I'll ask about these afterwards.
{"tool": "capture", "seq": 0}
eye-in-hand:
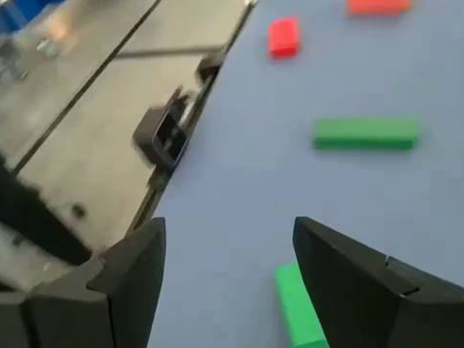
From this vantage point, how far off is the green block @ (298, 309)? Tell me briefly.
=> Somewhere near 18.7 centimeters.
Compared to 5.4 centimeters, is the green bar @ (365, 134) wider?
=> no
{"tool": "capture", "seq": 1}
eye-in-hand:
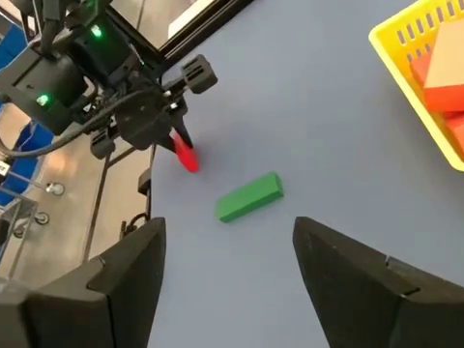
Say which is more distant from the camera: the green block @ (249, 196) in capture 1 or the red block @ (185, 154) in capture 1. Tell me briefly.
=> Farther: the red block
